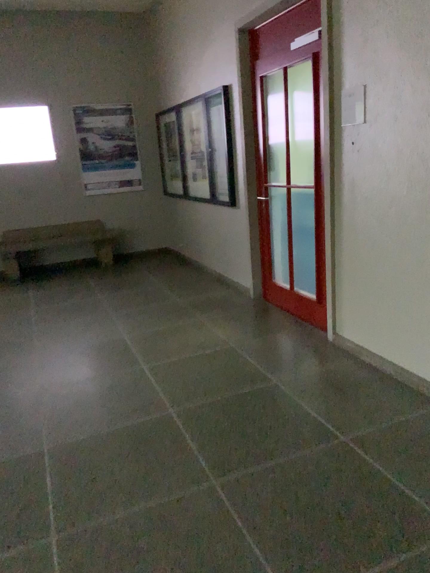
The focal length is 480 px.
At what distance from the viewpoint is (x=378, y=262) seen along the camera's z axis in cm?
289

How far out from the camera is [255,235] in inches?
174

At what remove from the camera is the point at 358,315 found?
3191 mm

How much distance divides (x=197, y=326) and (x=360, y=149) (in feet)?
6.37

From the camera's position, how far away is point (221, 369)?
10.5 feet

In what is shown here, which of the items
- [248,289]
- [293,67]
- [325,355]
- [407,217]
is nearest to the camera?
[407,217]

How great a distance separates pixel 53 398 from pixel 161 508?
1298 mm

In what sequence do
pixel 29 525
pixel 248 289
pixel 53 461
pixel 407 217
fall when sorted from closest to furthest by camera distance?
pixel 29 525 < pixel 53 461 < pixel 407 217 < pixel 248 289

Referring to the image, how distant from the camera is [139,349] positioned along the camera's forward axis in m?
3.66

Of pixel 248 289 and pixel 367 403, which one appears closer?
pixel 367 403

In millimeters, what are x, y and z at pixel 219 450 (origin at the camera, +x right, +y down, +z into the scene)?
(27, 834, 2336)

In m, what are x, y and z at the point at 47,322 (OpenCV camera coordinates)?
(-1.56, 0.39, 4.45)

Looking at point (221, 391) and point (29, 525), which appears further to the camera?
point (221, 391)

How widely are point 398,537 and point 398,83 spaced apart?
2129mm

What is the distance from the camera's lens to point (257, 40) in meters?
3.92

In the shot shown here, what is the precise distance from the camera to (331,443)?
2.31 m

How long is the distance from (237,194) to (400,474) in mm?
3161

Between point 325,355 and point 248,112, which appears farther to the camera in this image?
point 248,112

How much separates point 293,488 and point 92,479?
0.92 metres

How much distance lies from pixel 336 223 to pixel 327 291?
1.76 ft

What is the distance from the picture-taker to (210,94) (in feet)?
15.6

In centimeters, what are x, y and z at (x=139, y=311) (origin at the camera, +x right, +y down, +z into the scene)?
(-72, 30, 455)

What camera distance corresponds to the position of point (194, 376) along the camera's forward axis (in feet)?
10.3
